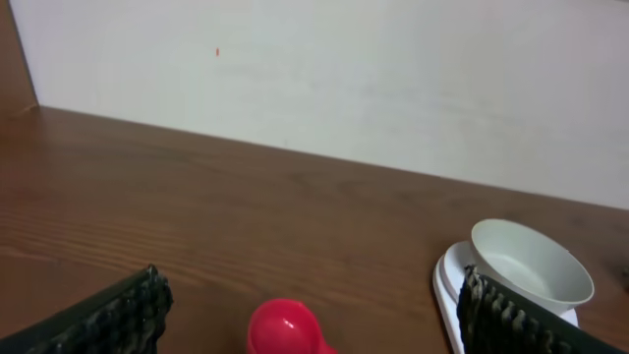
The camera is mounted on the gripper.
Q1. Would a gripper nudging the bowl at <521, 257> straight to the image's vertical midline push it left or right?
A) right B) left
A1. B) left

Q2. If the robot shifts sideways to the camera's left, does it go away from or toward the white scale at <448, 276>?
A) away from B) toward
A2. A) away from

